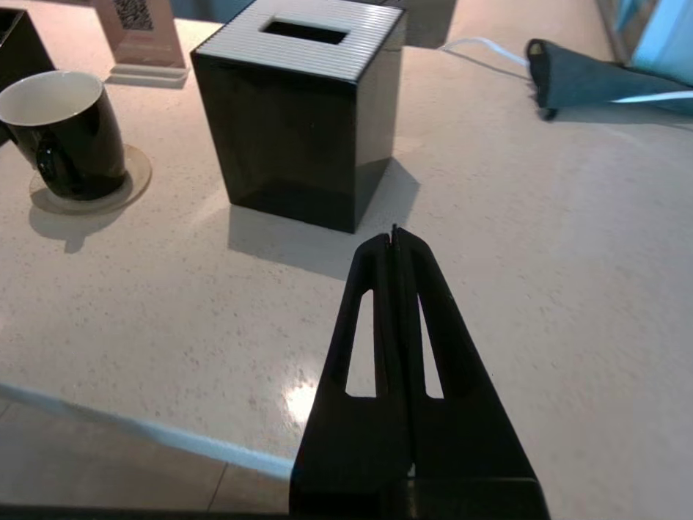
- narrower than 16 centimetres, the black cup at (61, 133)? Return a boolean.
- true
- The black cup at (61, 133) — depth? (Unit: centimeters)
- 39.7 centimetres
